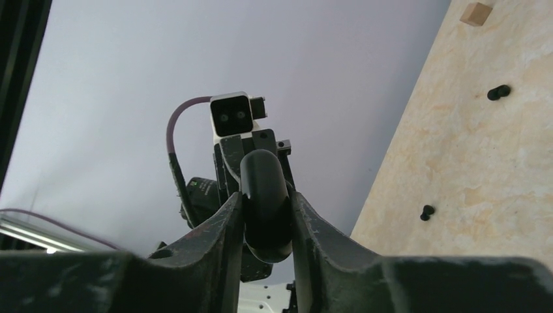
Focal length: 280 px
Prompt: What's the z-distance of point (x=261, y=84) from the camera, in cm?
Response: 73.1 centimetres

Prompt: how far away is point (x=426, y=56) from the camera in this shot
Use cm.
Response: 71.2 centimetres

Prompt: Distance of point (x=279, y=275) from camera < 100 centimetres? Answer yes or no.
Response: yes

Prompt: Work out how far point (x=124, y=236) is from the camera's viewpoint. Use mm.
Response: 797 millimetres

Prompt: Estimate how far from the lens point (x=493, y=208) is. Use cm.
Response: 33.9 centimetres

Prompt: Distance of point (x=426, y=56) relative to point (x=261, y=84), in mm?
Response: 427 millimetres

